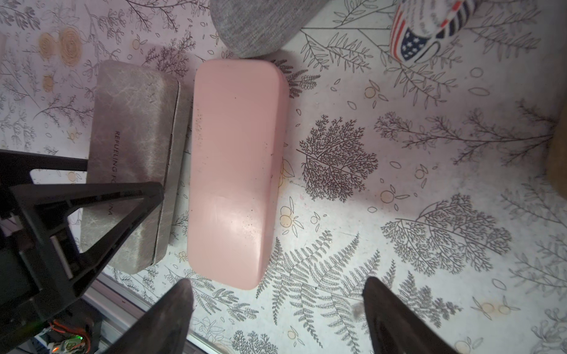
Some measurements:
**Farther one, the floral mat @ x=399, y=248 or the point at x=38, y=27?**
The point at x=38, y=27.

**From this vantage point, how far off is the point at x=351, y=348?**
18 cm.

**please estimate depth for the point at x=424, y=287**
16 cm.

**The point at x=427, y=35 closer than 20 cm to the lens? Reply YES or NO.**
YES.

